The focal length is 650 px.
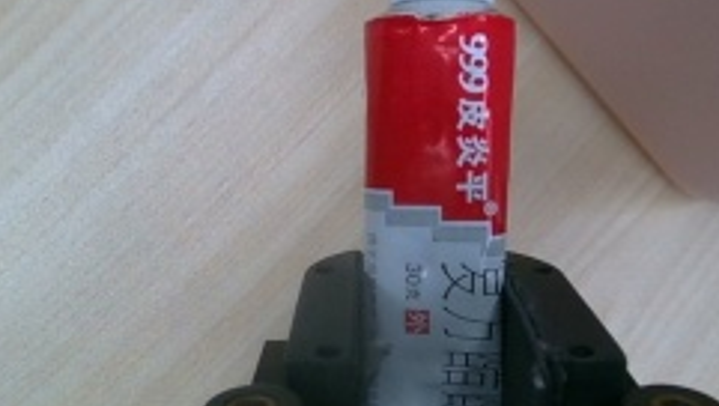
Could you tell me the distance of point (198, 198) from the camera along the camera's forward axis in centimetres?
16.1

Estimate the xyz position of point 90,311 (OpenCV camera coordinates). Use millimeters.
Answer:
(-64, 26, 153)

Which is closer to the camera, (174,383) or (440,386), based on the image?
(440,386)

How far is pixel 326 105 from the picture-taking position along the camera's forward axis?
170mm

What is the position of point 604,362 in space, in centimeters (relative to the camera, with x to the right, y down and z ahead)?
(2.8, 1.8, 7.3)

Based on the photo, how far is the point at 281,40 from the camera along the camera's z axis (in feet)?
0.55

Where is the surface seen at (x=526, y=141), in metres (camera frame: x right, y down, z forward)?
(0.046, -0.017, 0.182)

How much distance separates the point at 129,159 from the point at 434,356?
0.10m

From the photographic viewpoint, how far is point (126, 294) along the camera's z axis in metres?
0.16

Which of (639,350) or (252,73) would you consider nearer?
(252,73)

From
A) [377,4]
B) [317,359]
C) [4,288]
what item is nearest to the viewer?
[317,359]

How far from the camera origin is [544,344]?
0.255 feet

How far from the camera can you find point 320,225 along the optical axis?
0.17 meters

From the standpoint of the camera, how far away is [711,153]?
0.542ft

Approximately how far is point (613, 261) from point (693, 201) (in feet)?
0.11

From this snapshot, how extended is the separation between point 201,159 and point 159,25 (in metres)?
0.03

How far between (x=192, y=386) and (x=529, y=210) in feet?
0.33

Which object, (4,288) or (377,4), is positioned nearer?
(4,288)

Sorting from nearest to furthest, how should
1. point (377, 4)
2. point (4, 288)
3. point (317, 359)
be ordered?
point (317, 359), point (4, 288), point (377, 4)

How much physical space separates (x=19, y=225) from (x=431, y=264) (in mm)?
106

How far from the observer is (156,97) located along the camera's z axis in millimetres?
160

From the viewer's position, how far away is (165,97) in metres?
0.16
